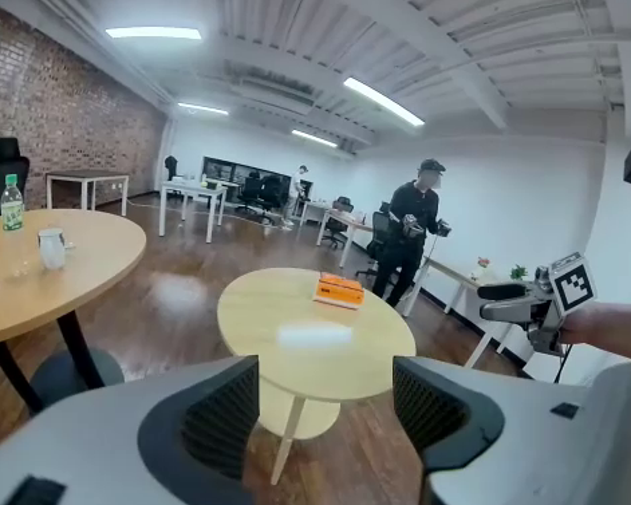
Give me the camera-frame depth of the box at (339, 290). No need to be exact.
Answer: 24 in
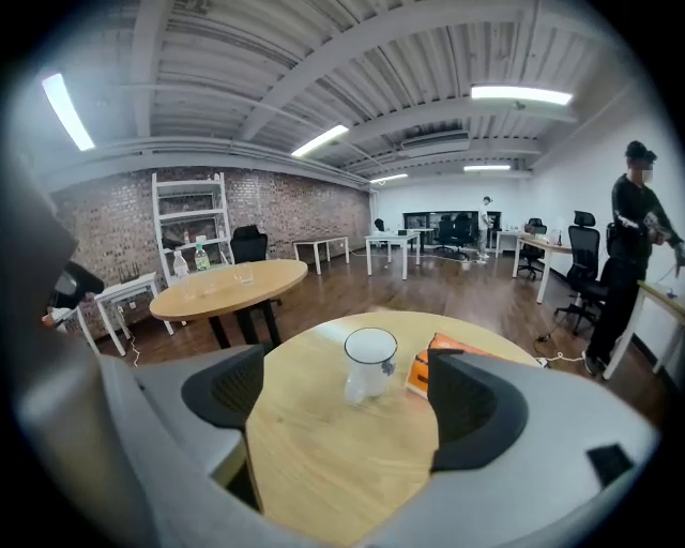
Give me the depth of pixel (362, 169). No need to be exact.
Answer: 168 in
